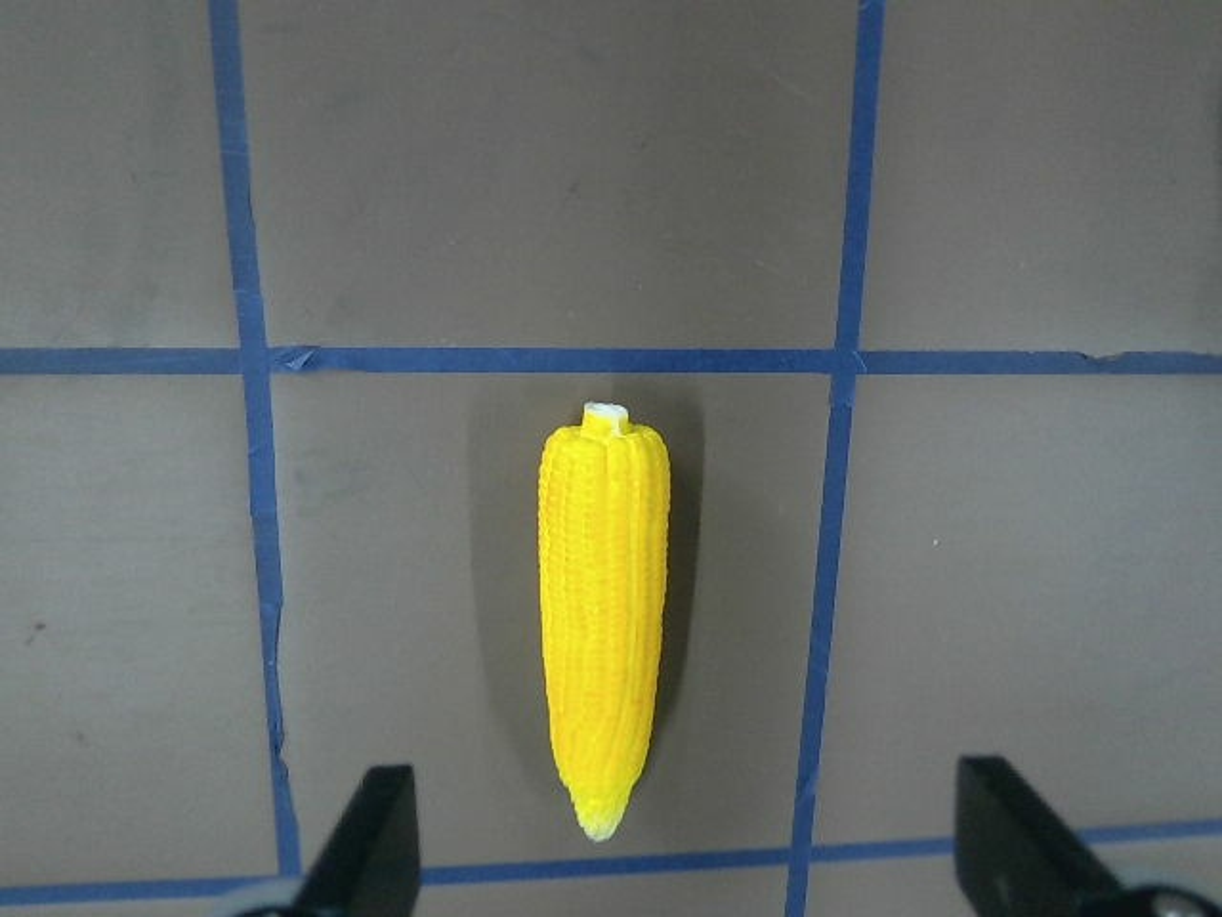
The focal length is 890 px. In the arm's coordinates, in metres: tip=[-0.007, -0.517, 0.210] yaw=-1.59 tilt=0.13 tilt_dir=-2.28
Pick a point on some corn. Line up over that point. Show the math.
Corn: pixel (604, 472)
Where the gripper would land: (599, 526)
Offset right in the picture ≈ 0.003 m
Offset up in the picture ≈ 0.020 m
Picture right, in the arm's axes = (cos(yaw), sin(yaw)) = (cos(-1.59), sin(-1.59)) = (-0.019, -1.000)
Picture up, in the arm's axes = (-sin(yaw), cos(yaw)) = (1.000, -0.019)
Move = offset right × picture right + offset up × picture up = 0.003 × (-0.019, -1.000) + 0.020 × (1.000, -0.019) = (0.020, -0.003) m
New position = tip + move = (-0.007, -0.517) + (0.020, -0.003) = (0.013, -0.520) m
Length of the move = √(0.020² + (-0.003)²) = 0.02022 m
Lined up before moving (within 0.02 m)? 0.02022 ≥ 0.02, so no
